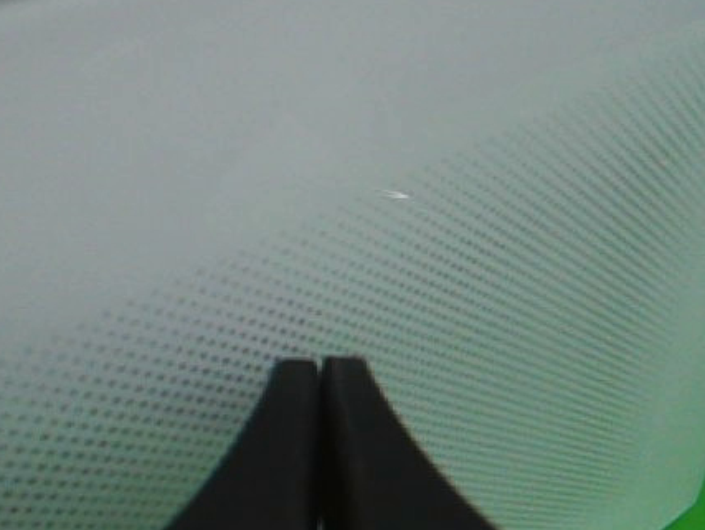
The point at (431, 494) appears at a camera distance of 8.4 centimetres.
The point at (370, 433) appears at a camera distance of 9.5 centimetres.
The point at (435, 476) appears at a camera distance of 8.7 centimetres.
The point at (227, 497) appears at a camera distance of 8.2 centimetres.
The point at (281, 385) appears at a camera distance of 10.7 centimetres.
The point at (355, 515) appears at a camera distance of 8.0 centimetres.
